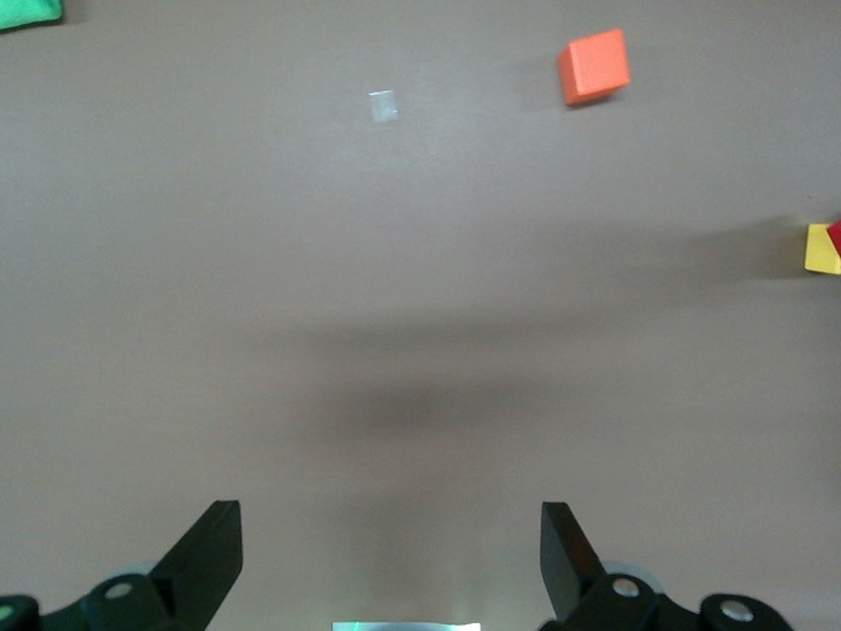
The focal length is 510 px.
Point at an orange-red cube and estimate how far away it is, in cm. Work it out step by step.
Position in the image: (594, 62)
Opposite edges: (560, 76), (627, 58)
Size in the image = √((627 − 560)² + (76 − 58)²) = 69 px
Real size ≈ 6.3 cm
Depth = focal length × real size ÷ size in the image = 510 × 6.3 ÷ 69 = 46.6 cm
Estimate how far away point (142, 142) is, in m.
0.543
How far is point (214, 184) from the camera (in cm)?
55.1
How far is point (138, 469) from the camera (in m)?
0.630
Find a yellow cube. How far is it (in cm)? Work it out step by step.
Position in the image: (821, 255)
Opposite edges: (822, 224), (822, 272)
Size in the image = 272 − 224 = 48 px
Real size ≈ 5.1 cm
Depth = focal length × real size ÷ size in the image = 510 × 5.1 ÷ 48 = 54.2 cm
